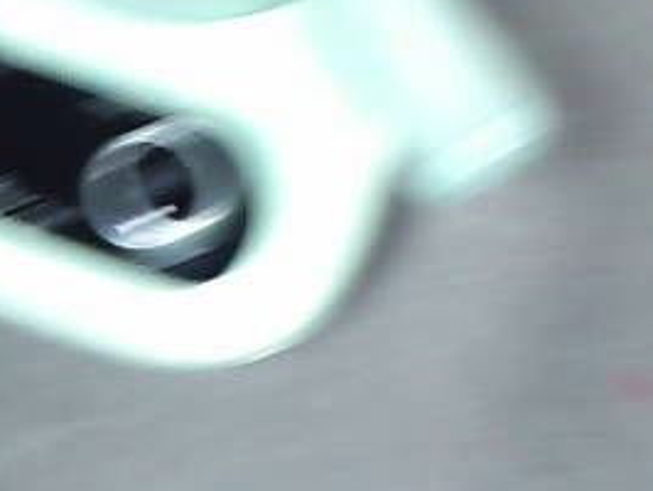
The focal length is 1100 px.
[request] What's the range from the camera to the surface at (639,33), in m?
[reply] 0.385
[request] The surface at (170,190) is less than 0.4m from camera, true?
[reply] Yep.
[request] Compute the depth of the surface at (60,148) in camera coordinates. Use m.
[reply] 0.314
[request] camera distance: the surface at (504,443) less than the surface at (406,77)?
[reply] Nope.
[request] How far into the scene is the surface at (322,347), counting from the camera, in m?
[reply] 0.357
[request] How far away does the surface at (509,192) sit from the point where this was shot, in m?
[reply] 0.370
[request] Give an estimate of the distance between the surface at (639,33) and the surface at (322,347). Use m.
[reply] 0.155
